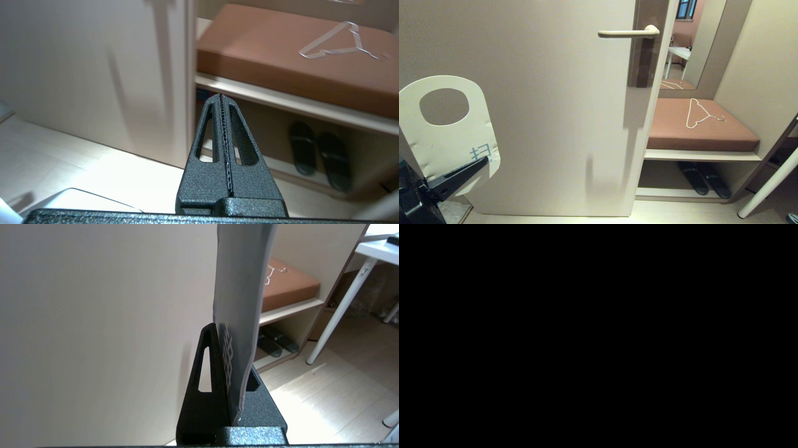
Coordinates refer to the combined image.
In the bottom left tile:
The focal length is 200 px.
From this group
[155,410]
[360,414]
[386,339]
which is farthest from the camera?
[386,339]

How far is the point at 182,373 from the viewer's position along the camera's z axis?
0.621 meters

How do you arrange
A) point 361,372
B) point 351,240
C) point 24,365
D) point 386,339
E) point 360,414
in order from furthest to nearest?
1. point 386,339
2. point 361,372
3. point 360,414
4. point 351,240
5. point 24,365

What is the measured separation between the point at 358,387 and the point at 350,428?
1.011ft

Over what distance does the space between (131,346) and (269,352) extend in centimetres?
96.9

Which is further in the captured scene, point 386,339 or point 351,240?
point 386,339

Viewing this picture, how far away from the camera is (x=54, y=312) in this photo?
1.063 feet

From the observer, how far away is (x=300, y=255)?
1090mm

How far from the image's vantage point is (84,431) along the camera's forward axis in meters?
0.527

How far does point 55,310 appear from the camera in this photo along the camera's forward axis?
32.3cm

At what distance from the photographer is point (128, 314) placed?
402 mm

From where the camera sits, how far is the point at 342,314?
3.428ft

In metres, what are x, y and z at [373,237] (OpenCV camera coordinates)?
(0.763, -0.461, 0.881)

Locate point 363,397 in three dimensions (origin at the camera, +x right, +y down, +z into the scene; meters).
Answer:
(0.917, 0.312, 1.132)

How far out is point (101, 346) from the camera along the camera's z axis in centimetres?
40.9

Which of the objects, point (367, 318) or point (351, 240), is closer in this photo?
point (351, 240)

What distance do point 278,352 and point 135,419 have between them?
0.922 m

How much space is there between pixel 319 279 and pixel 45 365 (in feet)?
3.878

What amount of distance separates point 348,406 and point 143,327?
118.7 centimetres

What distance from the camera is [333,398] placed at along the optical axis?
3.672 ft

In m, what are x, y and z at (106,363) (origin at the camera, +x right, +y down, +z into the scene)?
(-0.203, 0.046, 0.440)

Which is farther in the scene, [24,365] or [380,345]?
[380,345]

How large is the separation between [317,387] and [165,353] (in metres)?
1.029
